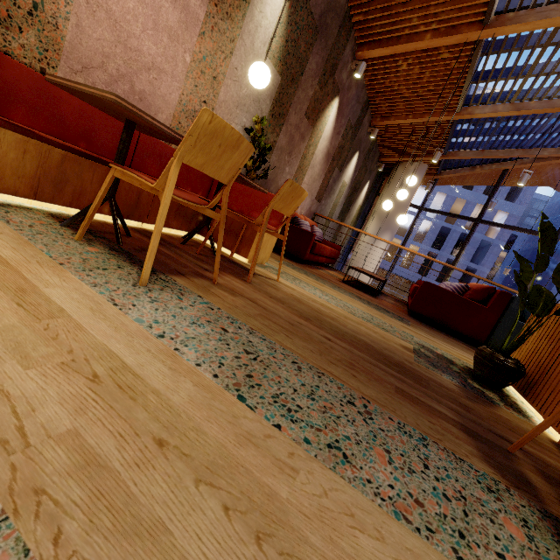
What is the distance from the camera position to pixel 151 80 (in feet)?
8.43

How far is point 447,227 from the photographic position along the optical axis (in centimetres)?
3047

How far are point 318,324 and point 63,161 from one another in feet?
6.56

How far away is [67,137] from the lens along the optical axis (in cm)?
214

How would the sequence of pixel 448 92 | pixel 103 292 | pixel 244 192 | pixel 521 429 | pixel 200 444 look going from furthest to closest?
pixel 448 92 → pixel 244 192 → pixel 521 429 → pixel 103 292 → pixel 200 444

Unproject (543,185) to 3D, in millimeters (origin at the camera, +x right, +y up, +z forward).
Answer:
(10879, 3915, 11547)

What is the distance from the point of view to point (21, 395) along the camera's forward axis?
1.85ft

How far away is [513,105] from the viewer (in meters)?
6.61

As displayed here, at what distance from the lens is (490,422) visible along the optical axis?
1472 mm

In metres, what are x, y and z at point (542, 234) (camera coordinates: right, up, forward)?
(1.93, 0.33, 2.06)

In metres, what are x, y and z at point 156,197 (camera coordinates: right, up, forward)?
(-1.12, 0.75, 2.54)

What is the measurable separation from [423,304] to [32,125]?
467 centimetres

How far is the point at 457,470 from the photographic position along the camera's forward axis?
0.93 metres

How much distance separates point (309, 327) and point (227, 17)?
334 cm

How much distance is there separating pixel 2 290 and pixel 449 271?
39.6ft

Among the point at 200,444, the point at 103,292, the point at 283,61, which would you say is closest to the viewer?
the point at 200,444

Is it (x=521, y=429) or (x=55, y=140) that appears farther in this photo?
(x=55, y=140)

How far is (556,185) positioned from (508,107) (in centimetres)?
735

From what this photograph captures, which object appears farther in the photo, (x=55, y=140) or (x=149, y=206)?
(x=149, y=206)

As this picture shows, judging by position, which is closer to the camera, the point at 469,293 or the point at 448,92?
the point at 469,293

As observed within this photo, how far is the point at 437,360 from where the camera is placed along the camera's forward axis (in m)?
2.30

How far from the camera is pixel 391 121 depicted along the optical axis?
7.73 m

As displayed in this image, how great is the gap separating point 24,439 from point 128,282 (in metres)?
0.88
